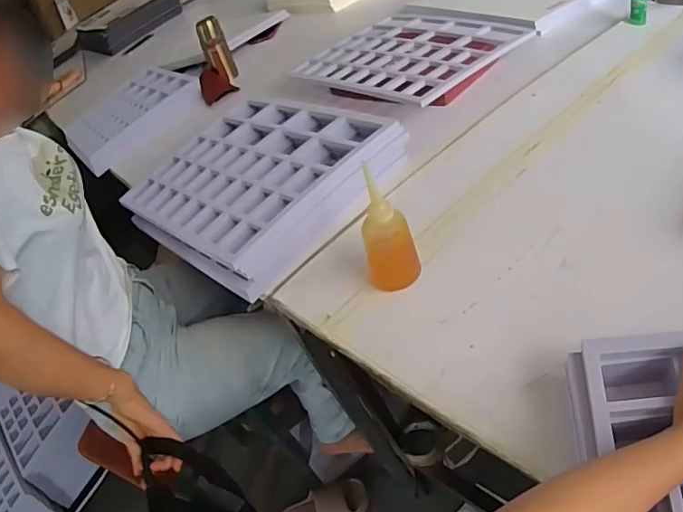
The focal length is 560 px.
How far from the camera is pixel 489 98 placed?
37.67 inches

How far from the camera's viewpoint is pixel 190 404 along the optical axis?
882 mm

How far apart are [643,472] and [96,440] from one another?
944 mm

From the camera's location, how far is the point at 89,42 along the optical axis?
234.2cm

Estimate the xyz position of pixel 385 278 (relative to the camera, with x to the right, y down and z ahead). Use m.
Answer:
(0.056, 0.028, 0.697)

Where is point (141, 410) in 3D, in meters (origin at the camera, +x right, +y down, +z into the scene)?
(-0.269, 0.183, 0.668)

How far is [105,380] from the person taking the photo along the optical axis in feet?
2.087

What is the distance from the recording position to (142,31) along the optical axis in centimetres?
223.0

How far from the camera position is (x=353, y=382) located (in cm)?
95.8

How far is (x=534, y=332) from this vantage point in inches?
23.11

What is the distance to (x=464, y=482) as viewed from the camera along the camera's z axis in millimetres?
1127

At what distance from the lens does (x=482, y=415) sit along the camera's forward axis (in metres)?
0.538

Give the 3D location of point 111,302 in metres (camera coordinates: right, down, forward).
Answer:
(-0.377, 0.060, 0.844)
